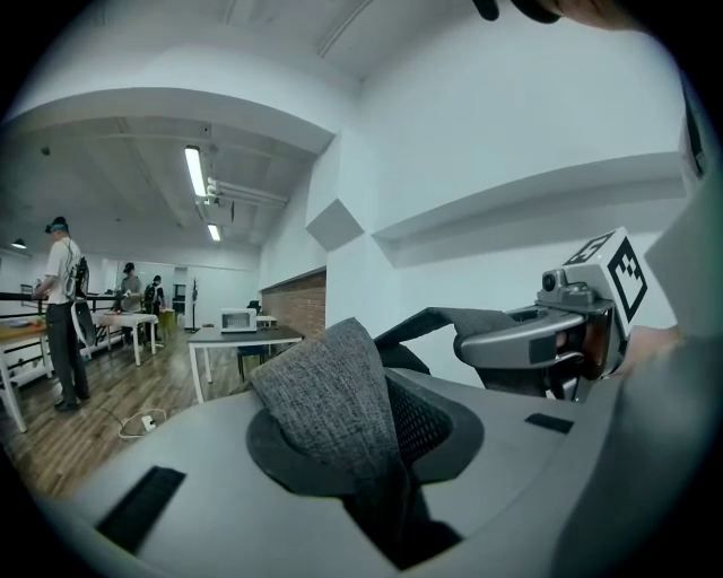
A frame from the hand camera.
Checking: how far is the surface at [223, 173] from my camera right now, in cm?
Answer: 226.6 cm.
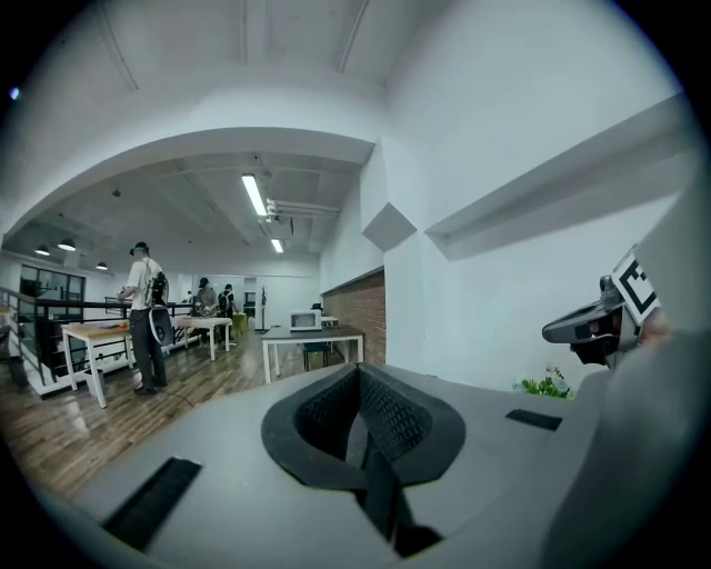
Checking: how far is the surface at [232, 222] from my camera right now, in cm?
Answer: 407.1 cm.
